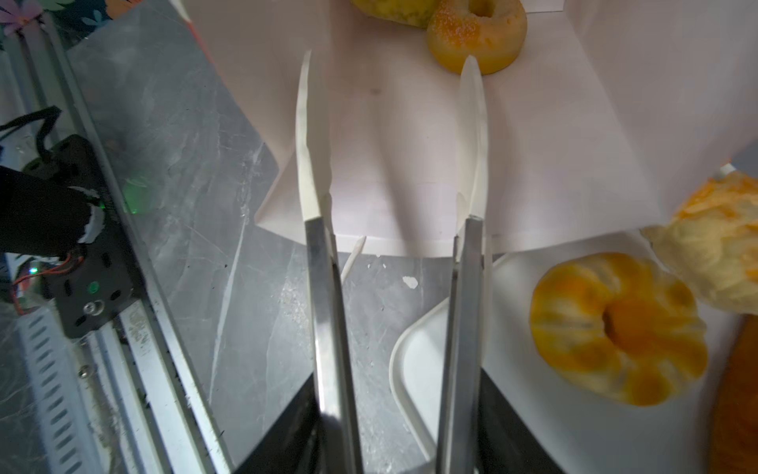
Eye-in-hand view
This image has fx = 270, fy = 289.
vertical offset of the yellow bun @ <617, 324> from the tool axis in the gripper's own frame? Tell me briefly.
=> Shift 0.047 m down.
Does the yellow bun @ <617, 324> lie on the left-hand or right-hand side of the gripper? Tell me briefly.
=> Should be right.
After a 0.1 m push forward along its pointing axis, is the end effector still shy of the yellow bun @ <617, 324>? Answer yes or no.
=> no
